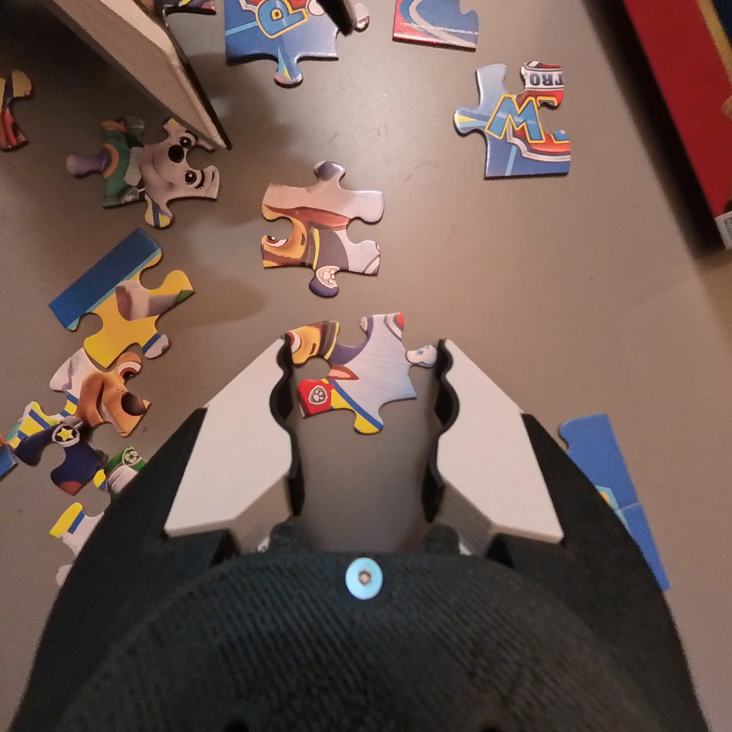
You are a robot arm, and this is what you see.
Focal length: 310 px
A string stretched from the point at x=540, y=32 to the point at x=252, y=31 would measure 5.9 inches.
The image puts the point at x=45, y=506 at a depth of 5.9 inches.
From where the picture was taken, the point at x=654, y=543 is about 5.9 inches away.
Seen from the camera, the point at x=626, y=251 lies at a depth of 6.2 inches.
The camera is separated from the point at x=258, y=148 by 6.3 inches.
From the point at x=654, y=543 to the point at x=320, y=161 it is 10.0 inches.
Measured from the camera, the point at x=320, y=161 is 6.3 inches away.
